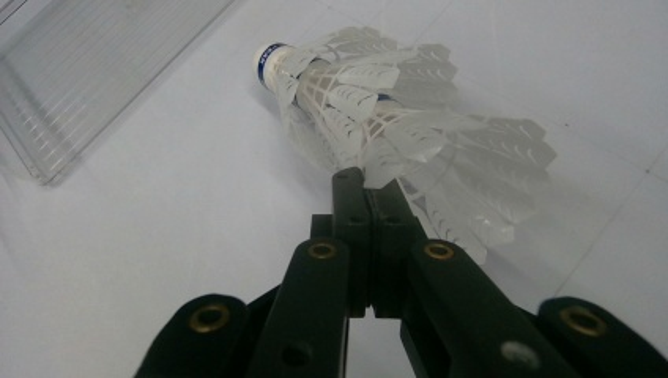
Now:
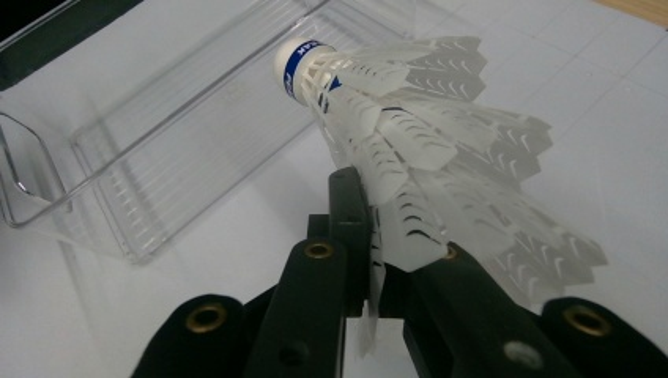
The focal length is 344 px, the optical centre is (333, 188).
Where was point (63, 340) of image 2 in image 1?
out of view
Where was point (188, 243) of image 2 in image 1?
[97, 157]
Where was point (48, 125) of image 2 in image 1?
out of view
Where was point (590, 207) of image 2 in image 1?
[486, 58]
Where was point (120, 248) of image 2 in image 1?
[30, 173]
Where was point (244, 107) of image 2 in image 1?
[146, 18]
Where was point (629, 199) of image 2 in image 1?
[524, 45]
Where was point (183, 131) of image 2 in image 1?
[86, 51]
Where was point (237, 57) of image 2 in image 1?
out of view
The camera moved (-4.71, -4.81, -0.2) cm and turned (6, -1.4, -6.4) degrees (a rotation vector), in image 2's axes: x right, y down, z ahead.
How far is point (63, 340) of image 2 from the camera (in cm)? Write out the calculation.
Same point in image 1: out of view, so can't triangulate
Estimated depth ≈ 20.7 cm
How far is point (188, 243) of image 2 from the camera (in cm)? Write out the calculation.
Same point in image 1: (97, 157)
Lens distortion: small
Without the rotation = (97, 157) rotated by (-6, 1.4, 6.4) degrees = (114, 168)
Disparity in y = 168 - 243 = -75 px
Pixels from centre = 168 - 188 = -20 px
Depth = (focal length * move down - pixels from centre * move ahead) / disparity = (344 * (-4.81) - (-20) * (-0.2)) / (-75) = (-1654.64 - 4) / (-75) = -1658.64 / (-75) = 22.1 cm
